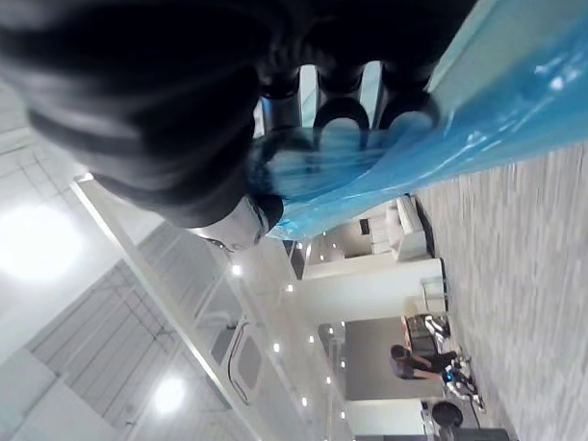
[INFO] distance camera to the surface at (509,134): 107 millimeters.
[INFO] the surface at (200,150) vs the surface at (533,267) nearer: The surface at (200,150).
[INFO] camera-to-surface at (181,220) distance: 82 millimeters.
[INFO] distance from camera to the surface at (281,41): 70 millimeters.
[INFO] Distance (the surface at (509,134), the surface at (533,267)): 1865 millimeters.
